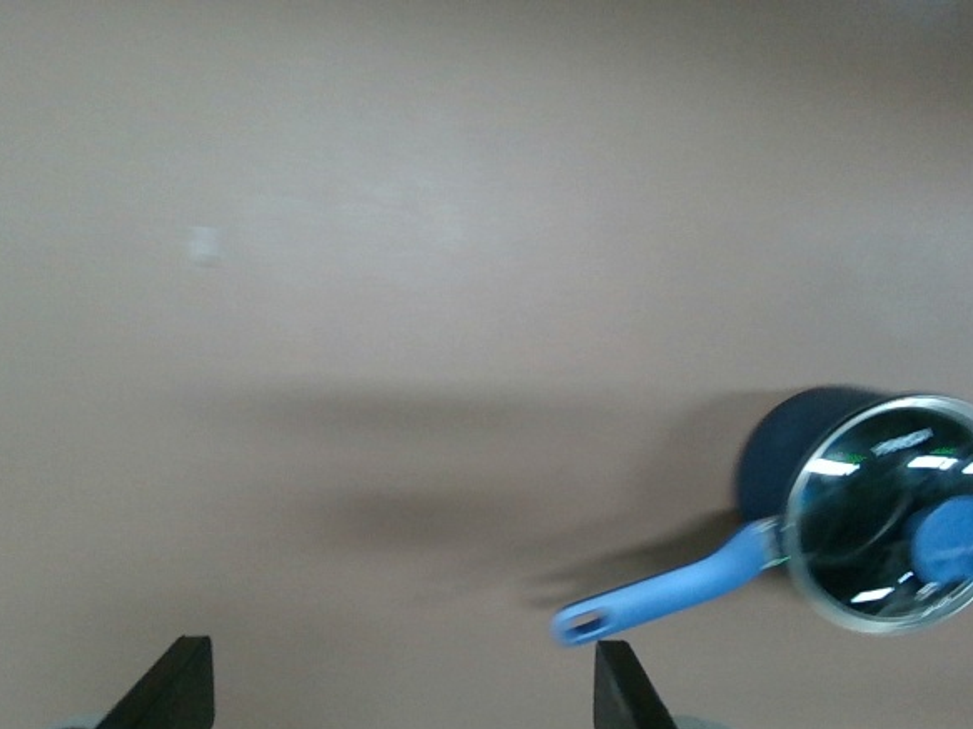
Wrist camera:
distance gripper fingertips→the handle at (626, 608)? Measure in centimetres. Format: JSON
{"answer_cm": 30.8}
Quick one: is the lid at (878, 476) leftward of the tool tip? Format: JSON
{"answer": false}
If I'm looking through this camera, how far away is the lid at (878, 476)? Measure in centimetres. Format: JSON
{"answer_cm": 43.1}
